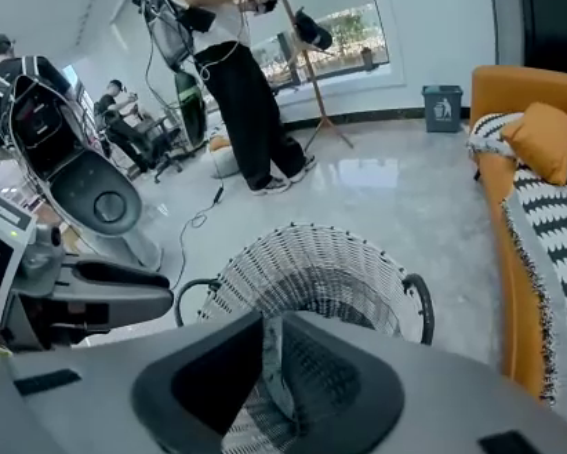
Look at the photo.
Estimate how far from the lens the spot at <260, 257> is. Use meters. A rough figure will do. 0.48
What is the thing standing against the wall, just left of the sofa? A grey trash bin
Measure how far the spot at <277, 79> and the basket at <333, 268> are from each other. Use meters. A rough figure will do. 2.13
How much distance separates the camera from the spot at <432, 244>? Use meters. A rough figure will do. 0.71
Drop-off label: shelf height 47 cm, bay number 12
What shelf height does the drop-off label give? 47 cm
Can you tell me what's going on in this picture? A gripper is held over a woven basket in a bright room, with an orange sofa to the right and several people and pieces of equipment in the background.
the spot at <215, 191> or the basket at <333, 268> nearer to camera basket at <333, 268>
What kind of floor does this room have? A shiny, pale floor
